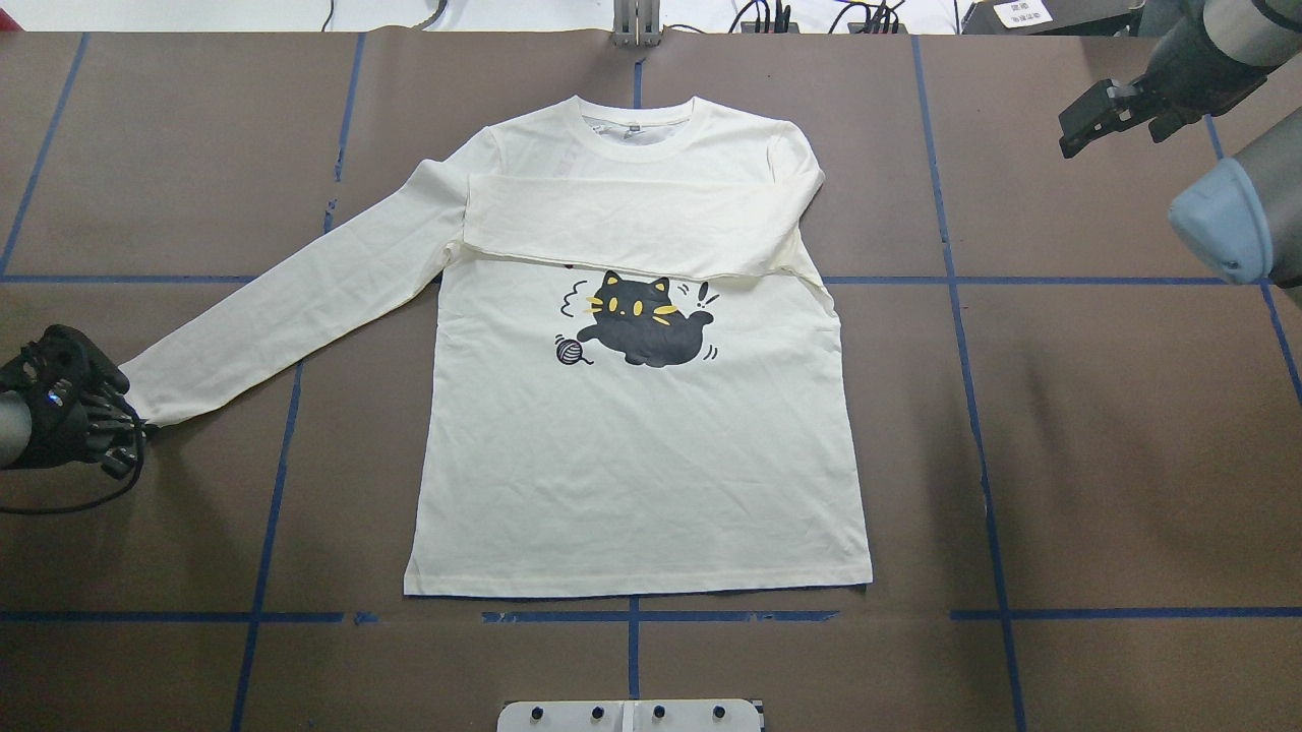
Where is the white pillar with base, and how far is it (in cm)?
(631, 715), 69.8 cm
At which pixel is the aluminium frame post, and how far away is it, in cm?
(636, 22), 99.0 cm
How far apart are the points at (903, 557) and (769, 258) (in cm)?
38.4
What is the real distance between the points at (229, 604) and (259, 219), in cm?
48.1
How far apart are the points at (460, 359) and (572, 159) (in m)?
0.313
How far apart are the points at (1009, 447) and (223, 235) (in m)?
1.005
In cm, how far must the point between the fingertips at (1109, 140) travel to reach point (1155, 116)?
8.8
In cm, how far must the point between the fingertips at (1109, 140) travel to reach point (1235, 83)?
15.7
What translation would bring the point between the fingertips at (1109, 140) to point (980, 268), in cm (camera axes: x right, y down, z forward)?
-3.0, 9.7, 20.9
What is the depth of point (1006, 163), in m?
0.972
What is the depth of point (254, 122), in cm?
97.7
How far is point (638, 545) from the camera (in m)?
0.780
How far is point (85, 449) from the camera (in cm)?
69.3
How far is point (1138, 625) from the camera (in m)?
0.759
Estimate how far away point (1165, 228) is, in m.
0.933
